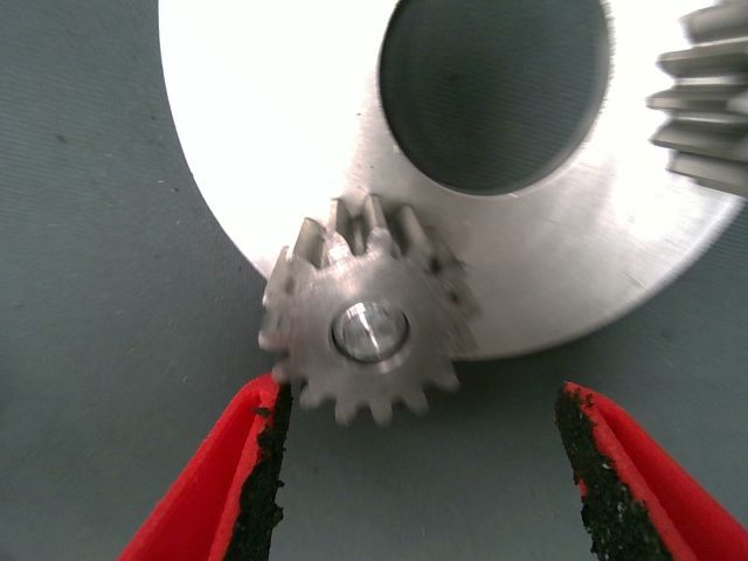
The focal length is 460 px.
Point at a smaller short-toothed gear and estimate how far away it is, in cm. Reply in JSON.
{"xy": [368, 326], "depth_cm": 8.5}
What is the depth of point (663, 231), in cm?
11.2
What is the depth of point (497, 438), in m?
0.146
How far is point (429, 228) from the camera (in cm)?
10.8
